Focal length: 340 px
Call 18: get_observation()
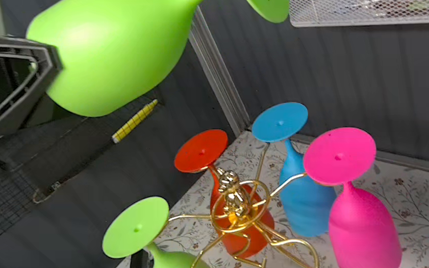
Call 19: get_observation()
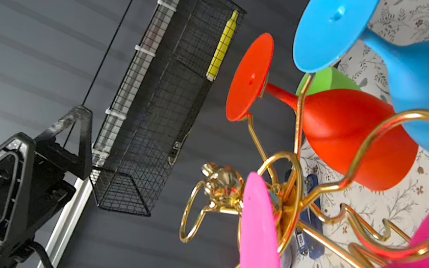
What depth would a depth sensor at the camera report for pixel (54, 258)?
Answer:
approximately 0.744 metres
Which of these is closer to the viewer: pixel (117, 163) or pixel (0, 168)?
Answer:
pixel (0, 168)
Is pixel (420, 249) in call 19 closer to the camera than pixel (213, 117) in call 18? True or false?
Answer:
true
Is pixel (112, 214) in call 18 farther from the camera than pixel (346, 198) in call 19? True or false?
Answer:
true
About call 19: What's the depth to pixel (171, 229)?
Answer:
approximately 0.802 metres
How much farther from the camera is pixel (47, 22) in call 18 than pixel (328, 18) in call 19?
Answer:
0.054 metres
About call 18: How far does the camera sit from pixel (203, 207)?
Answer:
approximately 0.875 metres
